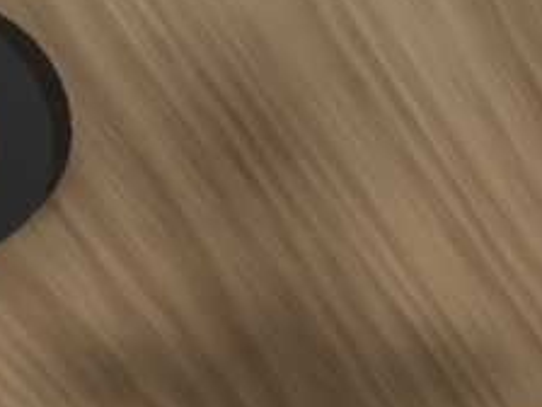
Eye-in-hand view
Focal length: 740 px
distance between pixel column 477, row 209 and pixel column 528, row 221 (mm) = 15
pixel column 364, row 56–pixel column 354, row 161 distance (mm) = 28
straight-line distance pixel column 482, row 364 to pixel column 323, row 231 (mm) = 65
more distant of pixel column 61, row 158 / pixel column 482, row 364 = pixel column 482, row 364
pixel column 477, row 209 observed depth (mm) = 208
